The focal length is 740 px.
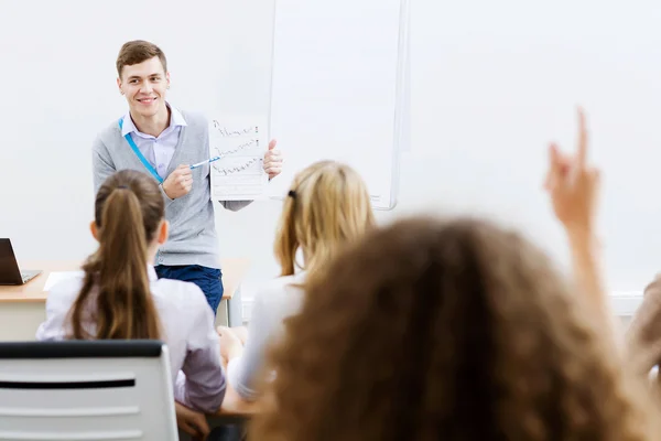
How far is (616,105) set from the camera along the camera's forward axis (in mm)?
3982

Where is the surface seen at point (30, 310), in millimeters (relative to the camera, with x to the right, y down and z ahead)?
(-1074, 321, 2656)

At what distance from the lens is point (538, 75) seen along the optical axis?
12.9 feet

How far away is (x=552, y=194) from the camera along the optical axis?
1.05 metres

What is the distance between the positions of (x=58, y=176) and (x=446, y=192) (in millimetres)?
3701

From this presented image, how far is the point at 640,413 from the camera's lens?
1.94ft

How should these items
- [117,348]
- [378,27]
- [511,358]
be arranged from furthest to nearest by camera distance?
[378,27] → [117,348] → [511,358]

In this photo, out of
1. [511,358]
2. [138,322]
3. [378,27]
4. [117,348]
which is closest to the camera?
[511,358]

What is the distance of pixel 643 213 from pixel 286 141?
2.02m

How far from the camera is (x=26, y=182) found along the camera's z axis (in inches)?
159

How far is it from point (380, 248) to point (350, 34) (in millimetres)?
3146

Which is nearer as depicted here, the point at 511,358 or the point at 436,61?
the point at 511,358

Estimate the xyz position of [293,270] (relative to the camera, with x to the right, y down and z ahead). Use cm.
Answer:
(-9, 13, 187)

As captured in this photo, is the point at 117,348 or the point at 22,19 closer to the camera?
the point at 117,348

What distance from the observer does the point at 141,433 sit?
1.56 metres

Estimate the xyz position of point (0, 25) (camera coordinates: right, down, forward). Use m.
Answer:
(-1.76, -1.04, 3.95)

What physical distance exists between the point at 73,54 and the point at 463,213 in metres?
3.74

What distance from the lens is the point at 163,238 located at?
200cm

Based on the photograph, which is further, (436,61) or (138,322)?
(436,61)

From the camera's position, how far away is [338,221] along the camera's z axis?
178 cm

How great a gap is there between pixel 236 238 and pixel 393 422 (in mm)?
3556

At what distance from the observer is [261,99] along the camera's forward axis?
13.0 feet

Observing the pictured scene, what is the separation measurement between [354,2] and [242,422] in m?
2.18
